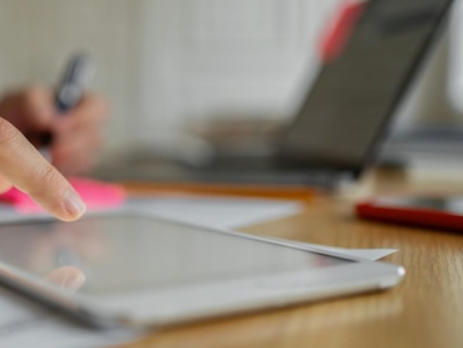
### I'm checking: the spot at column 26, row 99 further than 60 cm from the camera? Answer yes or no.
yes

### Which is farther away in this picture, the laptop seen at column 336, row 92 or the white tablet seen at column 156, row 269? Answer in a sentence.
The laptop is farther.

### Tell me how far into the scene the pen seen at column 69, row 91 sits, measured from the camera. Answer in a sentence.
The camera is 86.4 cm from the pen seen at column 69, row 91.

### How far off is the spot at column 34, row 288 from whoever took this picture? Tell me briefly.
44.0 cm or so.

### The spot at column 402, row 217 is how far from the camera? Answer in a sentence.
The depth is 59.9 cm.

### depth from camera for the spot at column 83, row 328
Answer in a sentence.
That's 42.1 cm.

